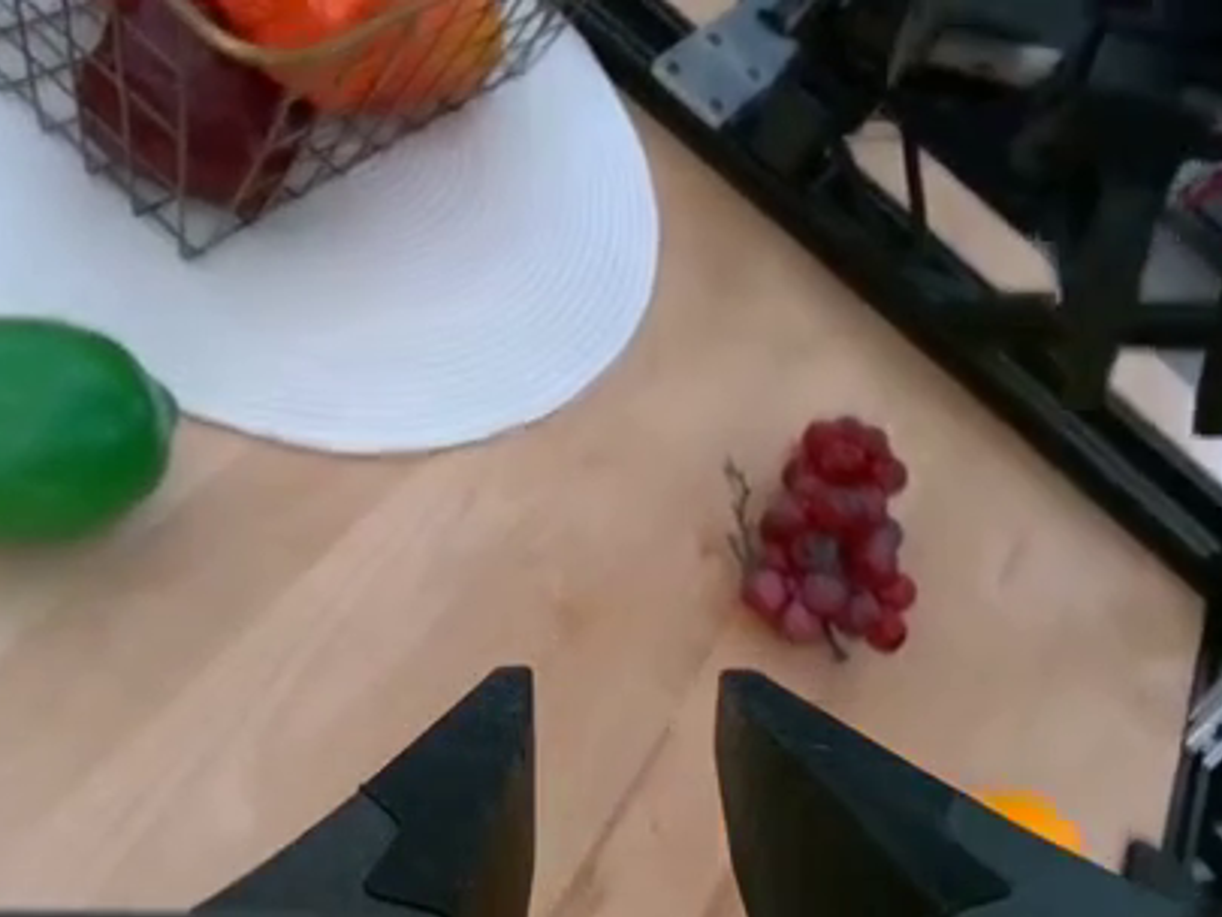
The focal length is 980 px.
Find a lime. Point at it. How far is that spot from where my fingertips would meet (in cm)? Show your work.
Where the fingertips would meet: pixel (623, 723), depth ≈ 11.0 cm
Lime: pixel (13, 420), depth ≈ 27.0 cm
Ahead = object depth − fingertip depth = 27.0 − 11.0 = 16.0 cm
Right of the fingertips ≈ -15.5 cm
Down from the fingertips ≈ -5.6 cm
Distance = √(ahead² + right² + down²) = √(16.0² + (-15.5)² + (-5.6)²) = 23.0 cm
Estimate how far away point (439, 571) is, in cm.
36.8
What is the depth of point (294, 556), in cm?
34.8
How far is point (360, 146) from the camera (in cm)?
44.6
